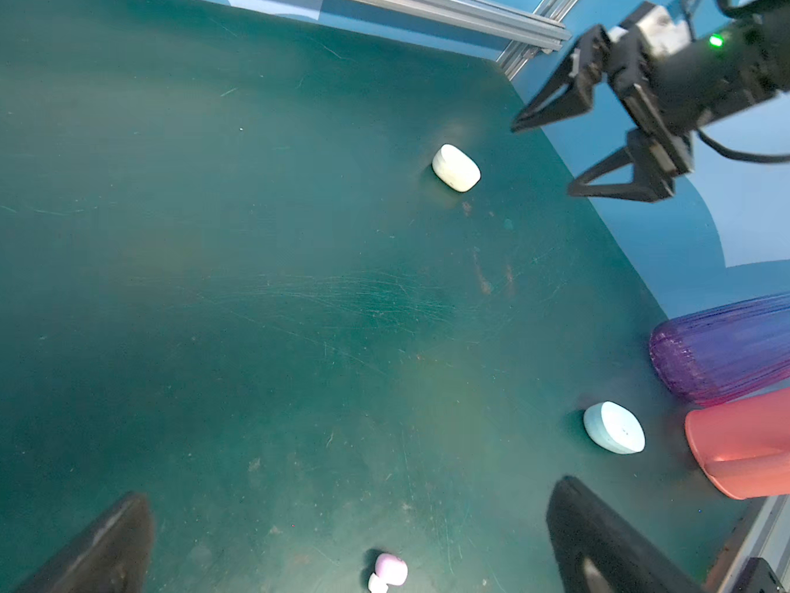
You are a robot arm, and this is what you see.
- Taking x to grow rightward, would the offset dx = x_centre - x_object for the pale blue case at (613, 427) be negative or positive?
- Negative.
- If someone blew on the pale blue case at (613, 427) from the side facing away from the middle of the photo, which way would it drift in the image, left or right?
- Left.
